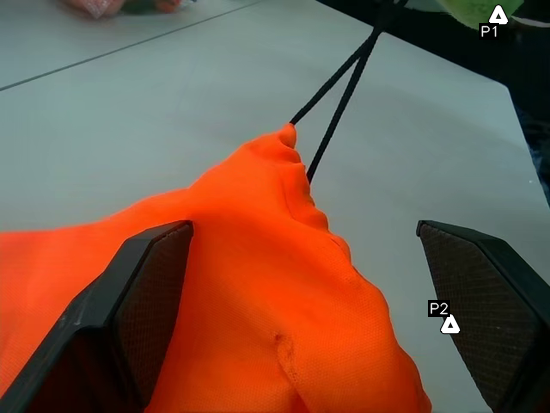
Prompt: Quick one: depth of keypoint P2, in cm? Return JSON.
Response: {"estimate_cm": 8.6}

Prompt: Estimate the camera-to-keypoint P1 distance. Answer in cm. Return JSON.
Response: {"estimate_cm": 12.5}

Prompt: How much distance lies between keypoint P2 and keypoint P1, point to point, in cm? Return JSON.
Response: {"estimate_cm": 11.6}

